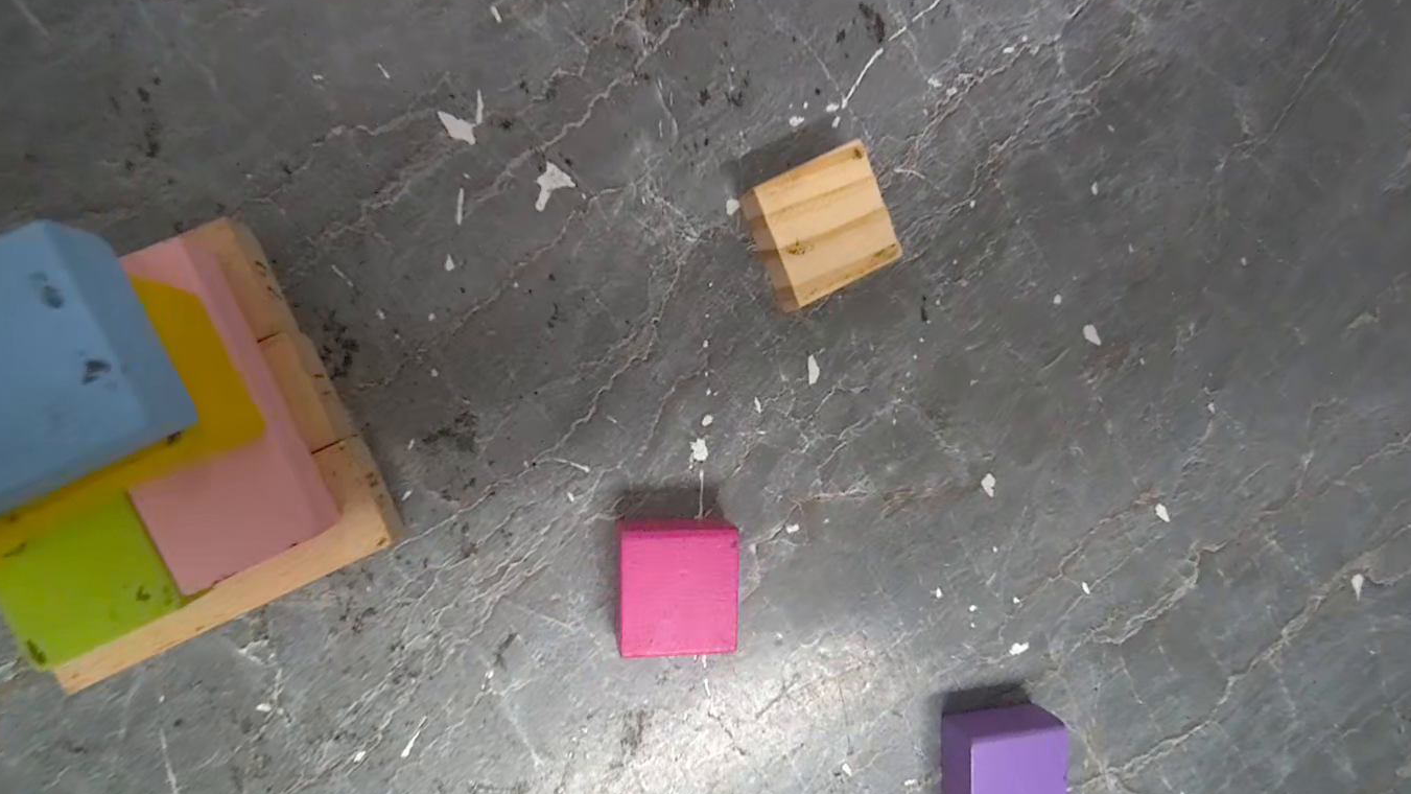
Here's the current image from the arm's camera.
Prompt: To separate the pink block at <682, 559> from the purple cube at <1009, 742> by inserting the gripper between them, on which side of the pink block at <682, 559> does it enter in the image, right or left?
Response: Right.

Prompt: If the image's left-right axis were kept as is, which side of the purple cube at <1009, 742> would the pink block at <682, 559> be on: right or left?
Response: Left.

